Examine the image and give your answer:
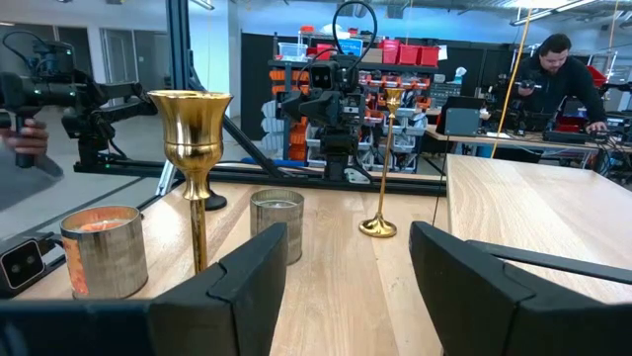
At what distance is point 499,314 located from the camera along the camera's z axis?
0.06 m

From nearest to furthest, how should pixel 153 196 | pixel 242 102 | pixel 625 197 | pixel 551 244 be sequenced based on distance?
pixel 551 244
pixel 625 197
pixel 153 196
pixel 242 102

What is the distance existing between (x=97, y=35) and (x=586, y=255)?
17.462 ft

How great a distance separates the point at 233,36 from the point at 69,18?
7.104 ft

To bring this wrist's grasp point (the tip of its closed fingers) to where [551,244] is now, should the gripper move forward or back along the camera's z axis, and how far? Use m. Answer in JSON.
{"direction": "forward", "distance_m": 0.116}

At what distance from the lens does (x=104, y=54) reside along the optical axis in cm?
420.3

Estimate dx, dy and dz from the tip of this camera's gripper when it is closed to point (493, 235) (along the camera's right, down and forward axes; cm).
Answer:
(12.0, 2.3, 12.4)

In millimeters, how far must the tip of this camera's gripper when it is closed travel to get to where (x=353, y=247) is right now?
408

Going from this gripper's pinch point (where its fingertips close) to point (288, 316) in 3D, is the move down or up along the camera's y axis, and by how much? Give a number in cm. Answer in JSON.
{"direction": "down", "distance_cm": 13.4}

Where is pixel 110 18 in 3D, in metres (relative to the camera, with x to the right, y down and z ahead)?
(-2.679, -2.088, 4.115)

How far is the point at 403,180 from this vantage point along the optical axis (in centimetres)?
80.7

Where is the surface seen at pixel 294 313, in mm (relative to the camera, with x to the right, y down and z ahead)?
(-24, 151, 358)

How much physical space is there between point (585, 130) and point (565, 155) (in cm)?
37.5

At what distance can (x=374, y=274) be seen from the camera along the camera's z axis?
0.44m

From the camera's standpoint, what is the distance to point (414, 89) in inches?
85.29

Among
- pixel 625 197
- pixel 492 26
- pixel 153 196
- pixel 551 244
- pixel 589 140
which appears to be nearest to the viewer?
pixel 551 244

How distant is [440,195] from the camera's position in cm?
75.1

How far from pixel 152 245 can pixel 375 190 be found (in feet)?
1.58

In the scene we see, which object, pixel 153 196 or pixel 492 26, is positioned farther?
pixel 492 26

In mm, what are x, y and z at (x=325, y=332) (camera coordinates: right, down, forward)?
(10, 160, 333)

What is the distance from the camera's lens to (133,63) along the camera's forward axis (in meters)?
4.29

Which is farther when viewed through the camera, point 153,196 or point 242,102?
point 242,102

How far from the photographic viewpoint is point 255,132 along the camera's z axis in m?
3.74

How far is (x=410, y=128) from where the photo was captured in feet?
7.17

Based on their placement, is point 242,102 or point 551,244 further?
point 242,102

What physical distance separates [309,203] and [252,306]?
0.61 m

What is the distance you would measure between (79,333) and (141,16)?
515.9cm
